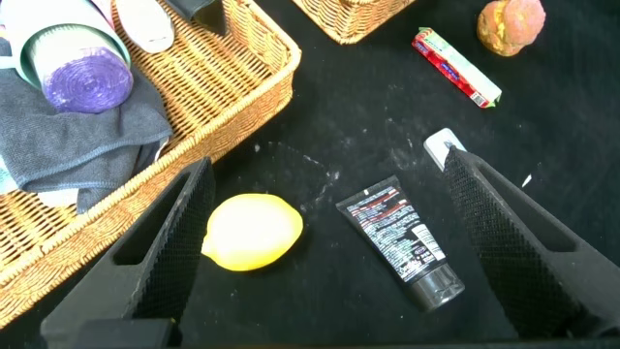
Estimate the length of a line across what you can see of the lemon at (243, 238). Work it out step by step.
True size ≈ 7.3 cm
Endpoints: (222, 266), (278, 197)
Apparent size = √((278 - 222)² + (266 - 197)²) = 89 px
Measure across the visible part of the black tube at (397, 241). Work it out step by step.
True size ≈ 12.8 cm
Endpoints: (365, 190), (438, 307)
Apparent size = √((438 - 365)² + (307 - 190)²) = 138 px
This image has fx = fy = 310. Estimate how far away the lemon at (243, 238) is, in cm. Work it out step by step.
Distance = focal length × true size / apparent size = 310 × 7.3 / 89 = 25.4 cm
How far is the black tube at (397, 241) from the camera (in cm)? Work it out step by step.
Distance = focal length × true size / apparent size = 310 × 12.8 / 138 = 28.8 cm
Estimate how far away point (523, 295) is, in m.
0.080
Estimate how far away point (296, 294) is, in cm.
29.4
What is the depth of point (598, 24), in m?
0.488
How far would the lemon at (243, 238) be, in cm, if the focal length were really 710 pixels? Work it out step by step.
Distance = focal length × true size / apparent size = 710 × 7.3 / 89 = 58.2 cm
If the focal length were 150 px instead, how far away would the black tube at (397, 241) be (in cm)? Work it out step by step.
Distance = focal length × true size / apparent size = 150 × 12.8 / 138 = 13.9 cm
